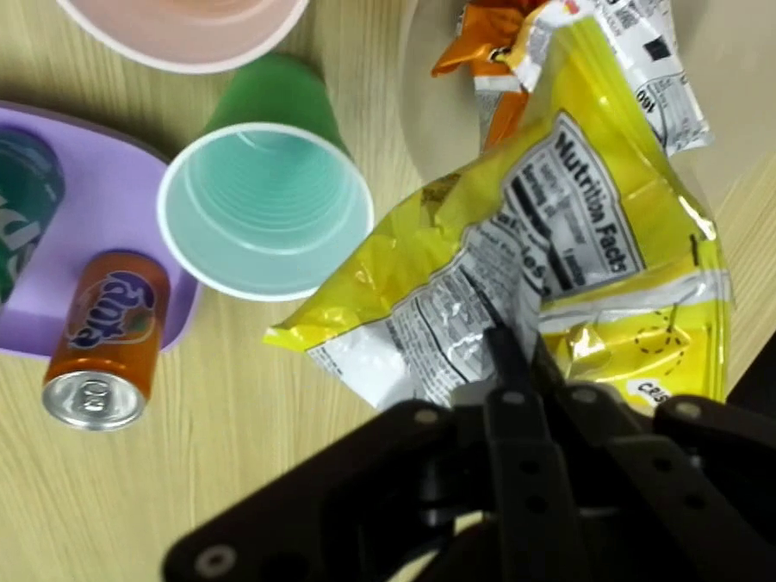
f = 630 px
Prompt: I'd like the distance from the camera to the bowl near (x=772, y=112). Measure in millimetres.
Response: 333 millimetres

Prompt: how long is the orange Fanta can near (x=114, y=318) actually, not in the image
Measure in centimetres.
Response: 11.9 centimetres

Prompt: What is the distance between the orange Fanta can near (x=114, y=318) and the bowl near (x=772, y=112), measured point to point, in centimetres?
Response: 38.3 centimetres

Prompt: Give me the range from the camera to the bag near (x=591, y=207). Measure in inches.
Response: 5.9 inches

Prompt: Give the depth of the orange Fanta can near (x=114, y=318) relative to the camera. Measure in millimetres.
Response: 373 millimetres

